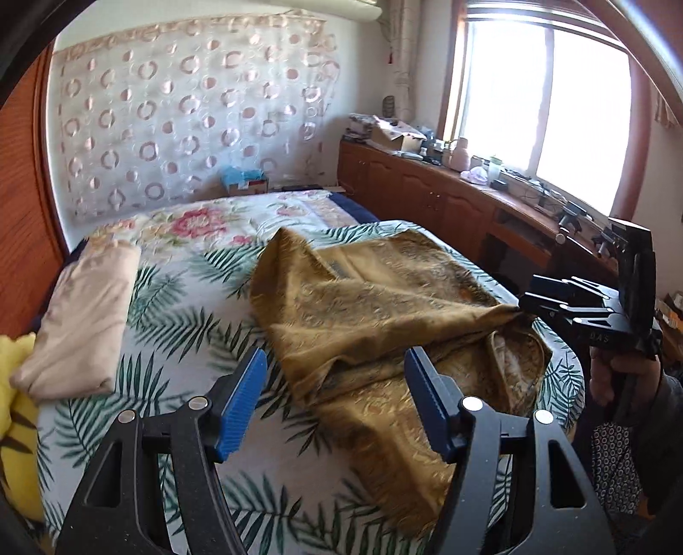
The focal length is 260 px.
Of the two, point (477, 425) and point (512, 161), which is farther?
point (512, 161)

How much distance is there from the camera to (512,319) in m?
0.257

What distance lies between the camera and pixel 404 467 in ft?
0.456

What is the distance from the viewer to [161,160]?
1.388 metres

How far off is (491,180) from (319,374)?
1.605 metres

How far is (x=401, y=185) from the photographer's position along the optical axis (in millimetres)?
1582

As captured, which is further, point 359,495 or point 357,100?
point 357,100

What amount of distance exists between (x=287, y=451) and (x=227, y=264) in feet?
0.869

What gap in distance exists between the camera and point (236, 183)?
1.618m

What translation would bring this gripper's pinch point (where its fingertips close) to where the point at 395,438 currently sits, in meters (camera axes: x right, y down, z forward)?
(0.041, 0.066, 0.022)

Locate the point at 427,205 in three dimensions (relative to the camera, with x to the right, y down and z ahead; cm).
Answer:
(55.0, -48.7, 145.6)

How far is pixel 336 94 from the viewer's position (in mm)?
1704

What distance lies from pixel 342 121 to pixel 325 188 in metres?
0.610

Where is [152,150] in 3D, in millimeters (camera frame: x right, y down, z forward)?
(-1255, -939, 1306)

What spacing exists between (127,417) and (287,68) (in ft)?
7.014

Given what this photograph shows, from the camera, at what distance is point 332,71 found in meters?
1.562

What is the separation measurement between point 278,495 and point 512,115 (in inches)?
78.55

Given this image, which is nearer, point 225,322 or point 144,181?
point 225,322

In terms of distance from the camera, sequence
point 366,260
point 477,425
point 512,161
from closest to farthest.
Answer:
point 477,425 → point 366,260 → point 512,161

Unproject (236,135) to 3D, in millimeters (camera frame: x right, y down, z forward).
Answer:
(-710, -1094, 1577)

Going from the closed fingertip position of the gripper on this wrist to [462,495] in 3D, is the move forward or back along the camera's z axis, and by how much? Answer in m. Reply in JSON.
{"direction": "back", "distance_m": 0.091}

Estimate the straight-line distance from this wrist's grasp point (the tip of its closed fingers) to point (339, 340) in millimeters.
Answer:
81

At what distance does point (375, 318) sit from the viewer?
0.265 m

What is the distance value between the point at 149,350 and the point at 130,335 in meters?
0.038

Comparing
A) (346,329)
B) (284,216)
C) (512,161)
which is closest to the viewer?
(346,329)

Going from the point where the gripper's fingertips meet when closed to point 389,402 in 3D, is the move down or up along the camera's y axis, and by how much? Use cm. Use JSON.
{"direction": "down", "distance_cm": 5.4}

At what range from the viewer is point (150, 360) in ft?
0.690
